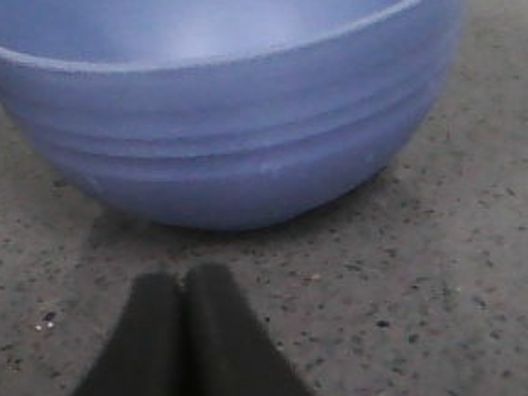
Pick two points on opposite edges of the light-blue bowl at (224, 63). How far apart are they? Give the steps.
Real size ≈ 12.2 cm
Edges: (2, 103), (459, 26)
Size in pixels = √((459 − 2)² + (103 − 26)²) = 463 px
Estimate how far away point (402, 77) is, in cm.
22.0
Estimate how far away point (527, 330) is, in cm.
21.3
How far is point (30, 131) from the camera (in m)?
0.241
